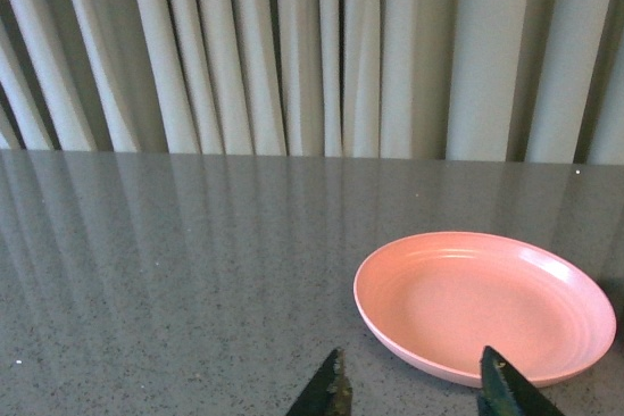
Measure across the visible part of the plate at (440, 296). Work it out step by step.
Physical span ≈ 18.8 cm
Edges: (359, 309), (613, 309)
Apparent span = 613 - 359 = 254 px
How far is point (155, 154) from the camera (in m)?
0.729
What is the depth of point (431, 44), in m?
0.661
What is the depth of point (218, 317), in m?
0.366
